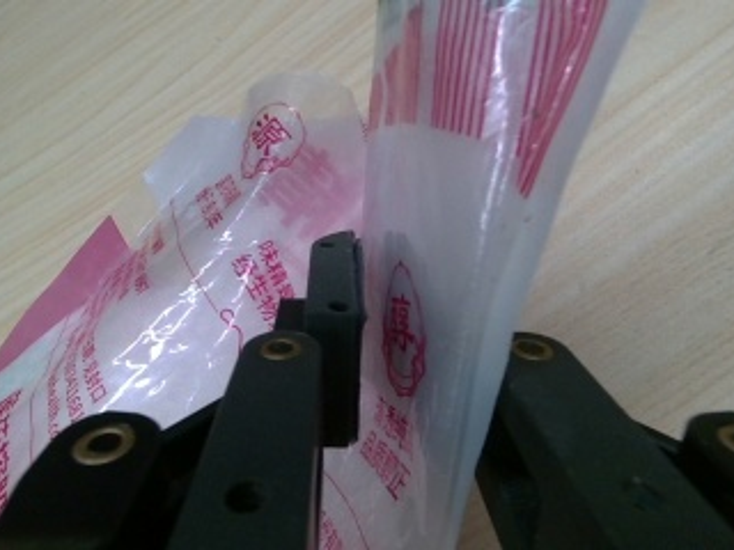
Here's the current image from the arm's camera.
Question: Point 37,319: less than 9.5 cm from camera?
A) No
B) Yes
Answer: A)

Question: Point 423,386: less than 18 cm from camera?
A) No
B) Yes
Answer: B)

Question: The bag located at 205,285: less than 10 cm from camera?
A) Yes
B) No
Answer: B)

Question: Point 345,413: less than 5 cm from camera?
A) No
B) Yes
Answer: A)

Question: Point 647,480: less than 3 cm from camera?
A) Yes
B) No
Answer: B)

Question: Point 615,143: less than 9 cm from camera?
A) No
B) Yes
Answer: A)

